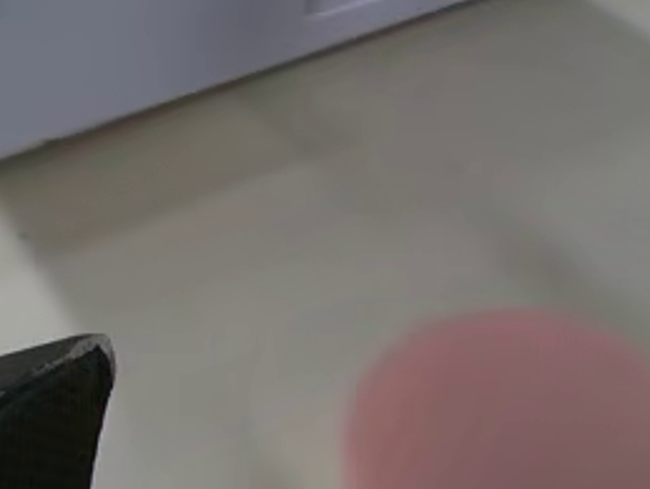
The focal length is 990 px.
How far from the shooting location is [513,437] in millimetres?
148

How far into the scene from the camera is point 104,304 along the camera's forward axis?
0.195 meters

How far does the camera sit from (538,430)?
14.9cm

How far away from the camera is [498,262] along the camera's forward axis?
0.665 feet

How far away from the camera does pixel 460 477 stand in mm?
143

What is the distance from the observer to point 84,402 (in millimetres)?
93

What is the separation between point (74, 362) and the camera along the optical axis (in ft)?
0.295

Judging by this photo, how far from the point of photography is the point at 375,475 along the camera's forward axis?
0.473 ft

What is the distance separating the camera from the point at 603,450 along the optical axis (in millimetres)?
146
